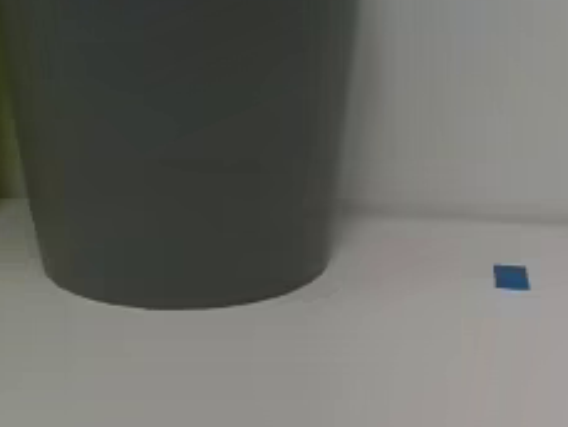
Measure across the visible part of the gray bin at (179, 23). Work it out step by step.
Real size ≈ 16.3 cm
Edge pixels: (4, 29), (349, 71)
Size in pixels = √((349 - 4)² + (71 - 29)²) = 348 px
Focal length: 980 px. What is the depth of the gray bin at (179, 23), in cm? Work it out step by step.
Distance = focal length · real size / size in pixels = 980 · 16.3 / 348 = 45.9 cm
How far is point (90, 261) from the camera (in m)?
0.477
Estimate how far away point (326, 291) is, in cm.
51.8
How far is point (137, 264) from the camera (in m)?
0.471
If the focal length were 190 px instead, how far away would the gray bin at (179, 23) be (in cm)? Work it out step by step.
Distance = focal length · real size / size in pixels = 190 · 16.3 / 348 = 8.9 cm
